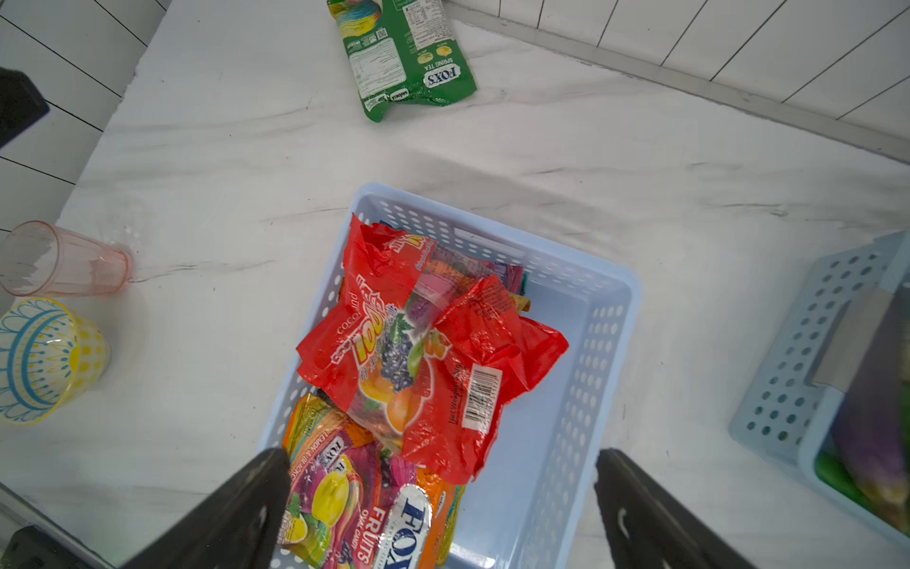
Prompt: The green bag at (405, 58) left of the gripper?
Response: yes

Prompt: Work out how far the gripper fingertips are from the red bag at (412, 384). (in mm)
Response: 130

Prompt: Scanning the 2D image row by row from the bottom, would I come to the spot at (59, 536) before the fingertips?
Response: yes

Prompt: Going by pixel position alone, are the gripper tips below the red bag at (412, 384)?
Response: yes

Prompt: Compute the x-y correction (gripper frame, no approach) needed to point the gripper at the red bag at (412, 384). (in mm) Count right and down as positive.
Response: (-22, 70)

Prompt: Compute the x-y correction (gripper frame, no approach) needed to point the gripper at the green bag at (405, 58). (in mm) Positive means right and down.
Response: (-46, -143)

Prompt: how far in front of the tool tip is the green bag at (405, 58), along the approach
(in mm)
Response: 382

